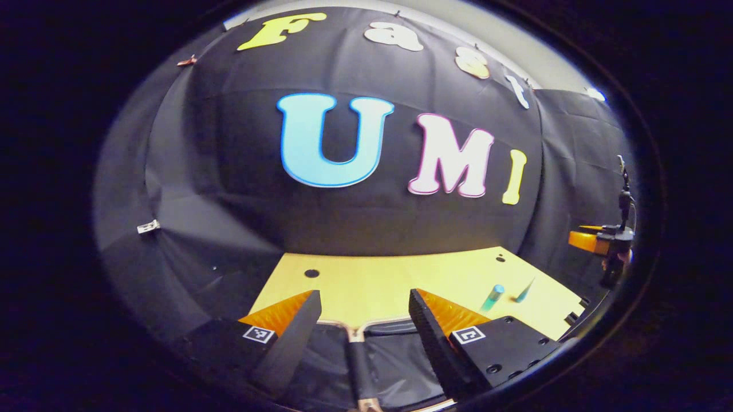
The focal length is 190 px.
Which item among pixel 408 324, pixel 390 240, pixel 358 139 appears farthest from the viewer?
pixel 390 240

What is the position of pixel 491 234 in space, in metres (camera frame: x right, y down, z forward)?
(0.602, 0.141, 0.775)

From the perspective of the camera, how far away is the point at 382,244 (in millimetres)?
683

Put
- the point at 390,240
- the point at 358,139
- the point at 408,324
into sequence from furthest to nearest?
the point at 390,240
the point at 358,139
the point at 408,324

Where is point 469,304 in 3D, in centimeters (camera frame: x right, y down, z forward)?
(31.4, 34.1, 45.6)

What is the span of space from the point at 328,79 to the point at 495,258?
1.08m

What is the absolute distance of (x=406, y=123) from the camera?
509 millimetres

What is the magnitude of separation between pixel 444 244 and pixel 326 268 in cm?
48.5

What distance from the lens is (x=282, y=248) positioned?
2.041ft

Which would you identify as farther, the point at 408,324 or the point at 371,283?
the point at 371,283

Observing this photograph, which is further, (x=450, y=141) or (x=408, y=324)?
(x=450, y=141)

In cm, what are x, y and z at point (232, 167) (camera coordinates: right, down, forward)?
(-42.8, -15.0, 44.1)

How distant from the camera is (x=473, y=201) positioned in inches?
26.21

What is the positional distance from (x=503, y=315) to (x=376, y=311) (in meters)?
0.41

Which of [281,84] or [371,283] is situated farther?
[371,283]

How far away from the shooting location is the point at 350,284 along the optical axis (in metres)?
0.55

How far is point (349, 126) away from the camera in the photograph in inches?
18.74

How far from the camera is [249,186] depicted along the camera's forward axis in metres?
0.48

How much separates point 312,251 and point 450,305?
0.62m

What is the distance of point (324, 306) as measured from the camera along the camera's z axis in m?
0.43

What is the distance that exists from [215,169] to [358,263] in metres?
0.64

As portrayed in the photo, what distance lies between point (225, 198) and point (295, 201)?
25.8 cm

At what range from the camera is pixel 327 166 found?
0.51 metres
